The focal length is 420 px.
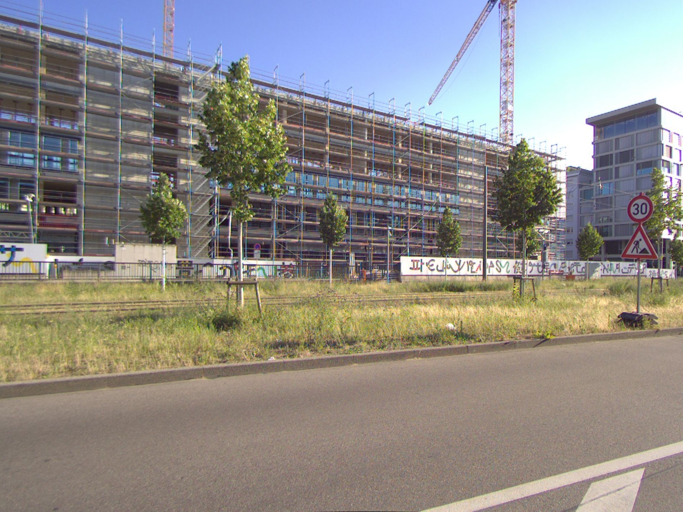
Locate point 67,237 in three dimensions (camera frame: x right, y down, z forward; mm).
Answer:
(-23686, -1536, 38238)

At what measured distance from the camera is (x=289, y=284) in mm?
23074

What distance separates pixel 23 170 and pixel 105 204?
5990mm

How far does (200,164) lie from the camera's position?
387 inches

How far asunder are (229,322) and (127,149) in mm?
37580

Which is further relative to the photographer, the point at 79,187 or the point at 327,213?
the point at 79,187

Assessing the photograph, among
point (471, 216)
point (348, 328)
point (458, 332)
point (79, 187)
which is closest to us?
point (458, 332)

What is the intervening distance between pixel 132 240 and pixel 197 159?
3527 cm

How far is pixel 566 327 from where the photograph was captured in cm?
817

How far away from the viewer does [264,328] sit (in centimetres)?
781

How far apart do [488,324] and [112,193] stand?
39976 mm

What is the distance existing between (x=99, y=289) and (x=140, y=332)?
15.1m

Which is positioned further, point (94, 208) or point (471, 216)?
point (471, 216)

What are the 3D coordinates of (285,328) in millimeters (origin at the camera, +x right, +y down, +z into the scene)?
(-1058, 1330, 8117)

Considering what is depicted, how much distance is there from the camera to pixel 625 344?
7.15 m

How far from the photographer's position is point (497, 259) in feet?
181

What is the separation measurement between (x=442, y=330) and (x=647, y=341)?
4563 millimetres

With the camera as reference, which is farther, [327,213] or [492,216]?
[327,213]

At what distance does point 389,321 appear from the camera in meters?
9.33

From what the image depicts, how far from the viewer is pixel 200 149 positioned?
9.49 meters

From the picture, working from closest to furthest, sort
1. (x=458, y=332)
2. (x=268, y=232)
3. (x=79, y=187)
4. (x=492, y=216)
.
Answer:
(x=458, y=332) < (x=492, y=216) < (x=79, y=187) < (x=268, y=232)

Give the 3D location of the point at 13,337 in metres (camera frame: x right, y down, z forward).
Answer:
(-5.41, 1.31, 7.37)

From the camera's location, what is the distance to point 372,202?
176ft
